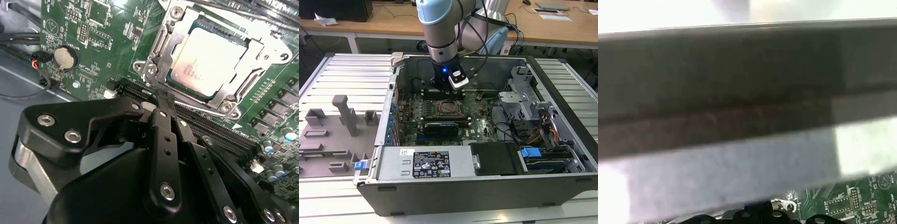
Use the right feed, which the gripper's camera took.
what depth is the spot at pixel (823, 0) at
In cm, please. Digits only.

23.5

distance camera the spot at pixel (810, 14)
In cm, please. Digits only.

23.0

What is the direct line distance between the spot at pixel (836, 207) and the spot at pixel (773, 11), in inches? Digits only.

6.9

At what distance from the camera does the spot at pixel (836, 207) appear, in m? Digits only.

0.191

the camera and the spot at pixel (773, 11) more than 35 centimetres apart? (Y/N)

N

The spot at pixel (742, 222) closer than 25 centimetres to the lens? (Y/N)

Y

